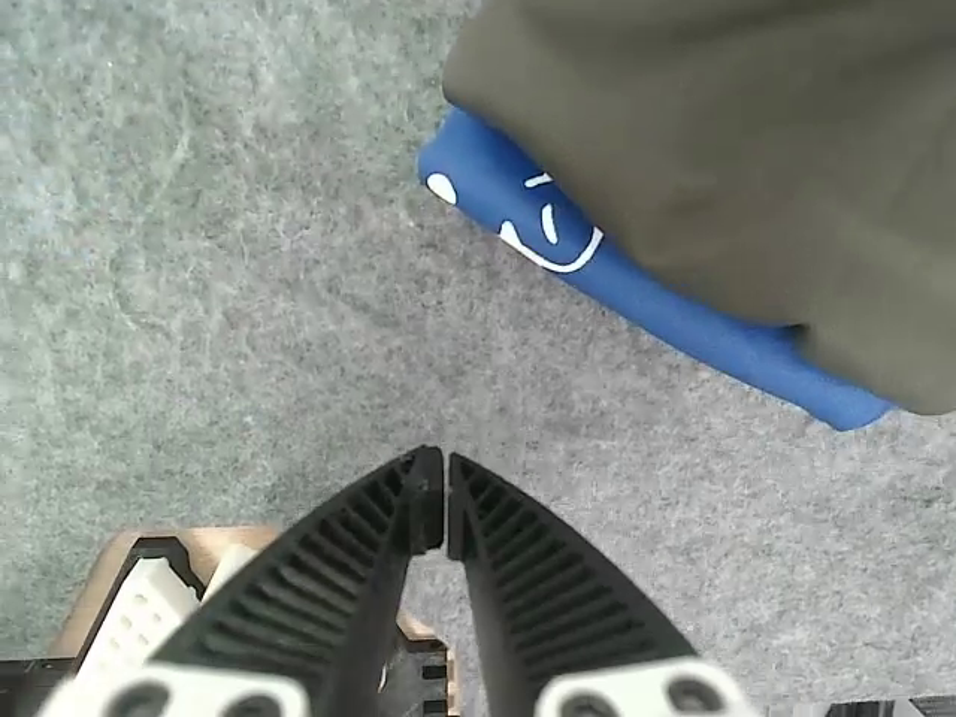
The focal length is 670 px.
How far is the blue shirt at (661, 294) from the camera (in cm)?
18.7
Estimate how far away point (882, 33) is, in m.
0.155
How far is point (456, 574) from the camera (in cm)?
26.3
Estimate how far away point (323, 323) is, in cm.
22.9
